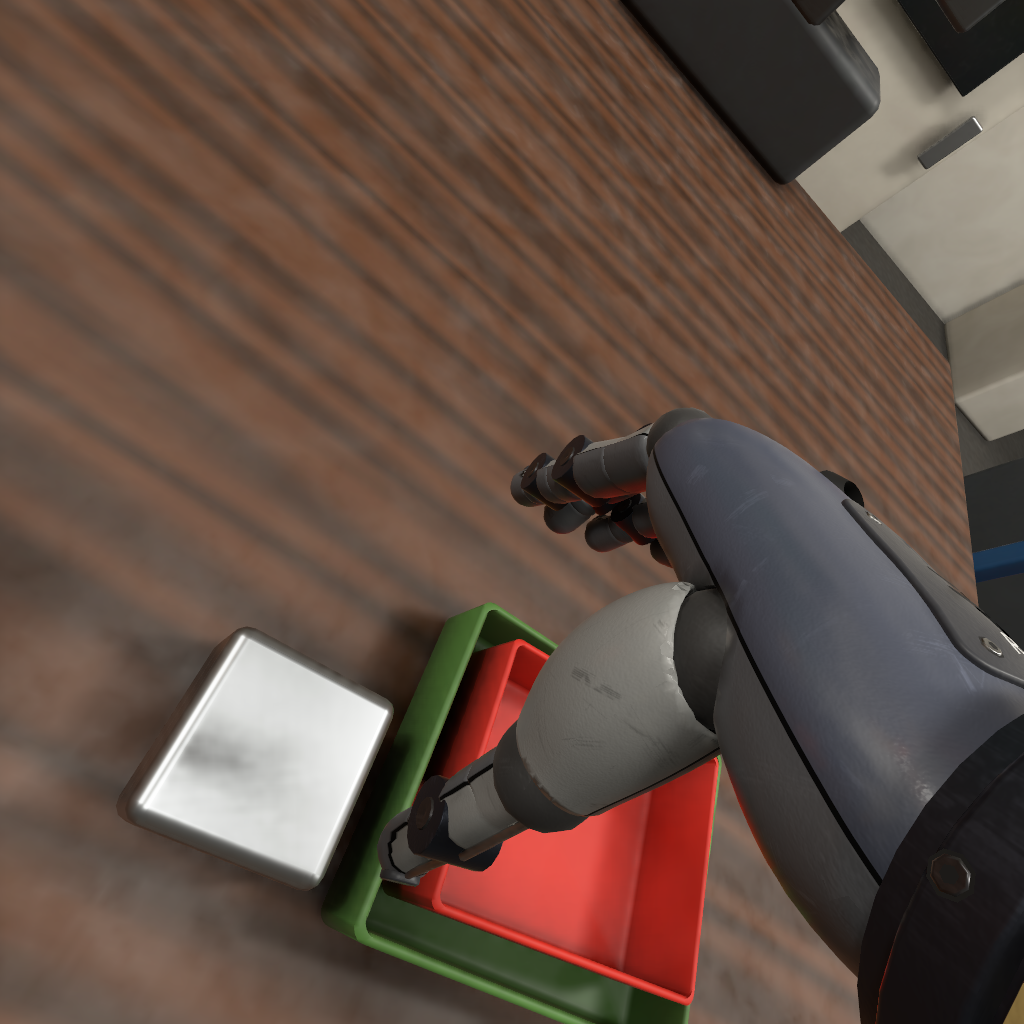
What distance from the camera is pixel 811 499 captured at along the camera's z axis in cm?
10.2

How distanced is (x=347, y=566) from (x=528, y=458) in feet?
0.60

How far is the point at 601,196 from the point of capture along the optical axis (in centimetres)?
70.3

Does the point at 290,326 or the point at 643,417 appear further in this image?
the point at 643,417

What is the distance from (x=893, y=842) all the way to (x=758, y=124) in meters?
1.14

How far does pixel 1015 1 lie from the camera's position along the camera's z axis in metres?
2.00

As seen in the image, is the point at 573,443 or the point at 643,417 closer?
the point at 573,443

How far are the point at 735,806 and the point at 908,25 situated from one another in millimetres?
2793

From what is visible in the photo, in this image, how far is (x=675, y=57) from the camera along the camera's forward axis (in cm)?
92.9

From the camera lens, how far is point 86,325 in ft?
1.14

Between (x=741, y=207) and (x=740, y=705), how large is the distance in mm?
1004

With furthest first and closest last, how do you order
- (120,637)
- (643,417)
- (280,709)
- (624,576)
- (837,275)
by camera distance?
(837,275)
(643,417)
(624,576)
(120,637)
(280,709)

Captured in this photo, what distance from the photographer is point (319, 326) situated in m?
0.43

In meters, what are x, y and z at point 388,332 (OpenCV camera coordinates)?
(-0.092, -0.133, 0.466)

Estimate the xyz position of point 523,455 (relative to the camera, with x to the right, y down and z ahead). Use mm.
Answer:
(9, -45, 504)

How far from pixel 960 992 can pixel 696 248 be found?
852mm

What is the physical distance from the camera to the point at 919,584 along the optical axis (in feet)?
0.28

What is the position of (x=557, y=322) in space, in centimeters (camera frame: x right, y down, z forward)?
(4.2, -17.6, 58.4)

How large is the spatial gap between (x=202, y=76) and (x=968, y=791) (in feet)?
1.89

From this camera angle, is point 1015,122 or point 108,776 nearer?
point 108,776

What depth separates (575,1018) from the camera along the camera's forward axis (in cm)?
32.5

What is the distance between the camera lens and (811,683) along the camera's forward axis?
7.6 centimetres

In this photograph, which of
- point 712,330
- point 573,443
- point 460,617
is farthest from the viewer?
point 712,330
